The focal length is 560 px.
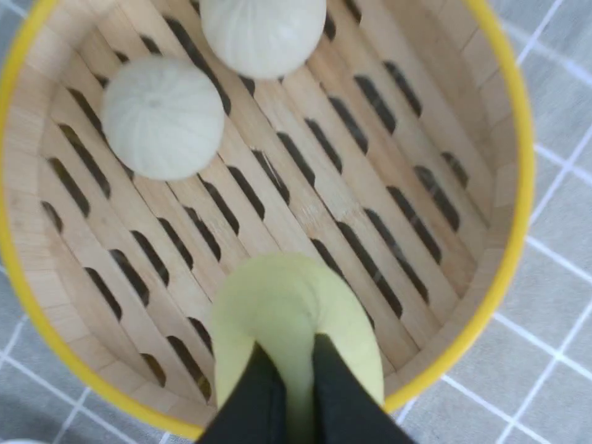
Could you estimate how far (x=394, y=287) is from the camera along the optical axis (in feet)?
0.82

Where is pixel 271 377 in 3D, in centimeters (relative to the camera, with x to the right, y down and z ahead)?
(-0.4, 2.6, 9.4)

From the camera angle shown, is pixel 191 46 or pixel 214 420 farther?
pixel 191 46

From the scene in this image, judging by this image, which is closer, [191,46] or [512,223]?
[512,223]

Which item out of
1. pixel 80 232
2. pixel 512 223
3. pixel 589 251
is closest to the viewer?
pixel 512 223

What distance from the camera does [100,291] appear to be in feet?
0.85

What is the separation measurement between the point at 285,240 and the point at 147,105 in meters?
0.08

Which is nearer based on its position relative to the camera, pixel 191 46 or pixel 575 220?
pixel 191 46

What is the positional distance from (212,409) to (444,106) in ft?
0.56

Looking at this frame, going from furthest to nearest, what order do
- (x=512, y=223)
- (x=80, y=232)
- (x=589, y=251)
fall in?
(x=589, y=251), (x=80, y=232), (x=512, y=223)

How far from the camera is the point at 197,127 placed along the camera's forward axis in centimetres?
23.8

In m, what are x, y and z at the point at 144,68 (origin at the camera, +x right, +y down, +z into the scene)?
(-0.064, -0.065, 0.236)

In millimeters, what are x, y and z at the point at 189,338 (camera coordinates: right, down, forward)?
(-49, 54, 256)

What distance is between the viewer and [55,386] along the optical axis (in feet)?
0.97

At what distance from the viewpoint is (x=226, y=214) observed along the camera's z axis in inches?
10.26

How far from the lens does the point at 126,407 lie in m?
0.23

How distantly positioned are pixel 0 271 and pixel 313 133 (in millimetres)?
188

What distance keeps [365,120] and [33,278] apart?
0.16 m

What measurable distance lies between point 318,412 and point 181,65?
7.53 inches

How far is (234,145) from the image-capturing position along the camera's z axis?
254 millimetres

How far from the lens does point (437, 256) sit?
0.821ft

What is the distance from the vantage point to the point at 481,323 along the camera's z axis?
23.1 cm

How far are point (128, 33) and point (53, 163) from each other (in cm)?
7.0
